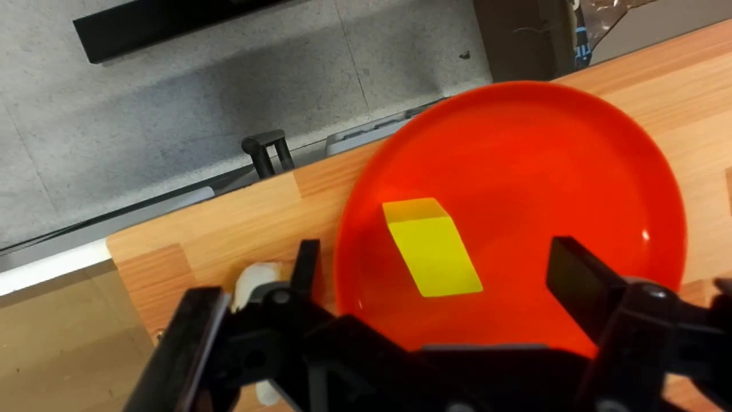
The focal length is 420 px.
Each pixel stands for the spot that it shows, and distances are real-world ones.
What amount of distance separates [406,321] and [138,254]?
0.148 metres

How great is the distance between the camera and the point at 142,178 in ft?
2.513

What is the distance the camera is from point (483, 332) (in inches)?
9.25

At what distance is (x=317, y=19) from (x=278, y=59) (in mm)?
97

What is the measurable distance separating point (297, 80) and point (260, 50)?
0.080 meters

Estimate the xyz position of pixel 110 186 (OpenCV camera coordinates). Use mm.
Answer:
(-468, -39, 765)

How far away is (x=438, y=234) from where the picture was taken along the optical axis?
0.166 metres

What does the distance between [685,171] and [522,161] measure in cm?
9.2

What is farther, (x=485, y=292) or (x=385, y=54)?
(x=385, y=54)

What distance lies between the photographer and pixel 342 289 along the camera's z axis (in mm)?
217

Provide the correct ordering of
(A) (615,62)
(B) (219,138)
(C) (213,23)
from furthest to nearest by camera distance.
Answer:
(B) (219,138) → (C) (213,23) → (A) (615,62)

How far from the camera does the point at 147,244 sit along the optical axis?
22.2 centimetres

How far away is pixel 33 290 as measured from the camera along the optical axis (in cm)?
30.8

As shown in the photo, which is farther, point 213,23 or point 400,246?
point 213,23

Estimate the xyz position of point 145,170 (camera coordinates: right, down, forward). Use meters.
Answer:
(-0.403, -0.067, 0.763)

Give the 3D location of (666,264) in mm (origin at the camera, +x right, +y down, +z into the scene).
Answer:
(151, 29, 213)

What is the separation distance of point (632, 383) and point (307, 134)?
726mm

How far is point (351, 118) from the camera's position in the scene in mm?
764

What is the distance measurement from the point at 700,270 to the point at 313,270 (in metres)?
0.236

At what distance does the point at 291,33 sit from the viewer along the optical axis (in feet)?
2.390

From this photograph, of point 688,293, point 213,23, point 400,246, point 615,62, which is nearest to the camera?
point 400,246

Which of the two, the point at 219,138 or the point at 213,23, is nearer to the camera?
the point at 213,23

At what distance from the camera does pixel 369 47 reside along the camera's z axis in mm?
741
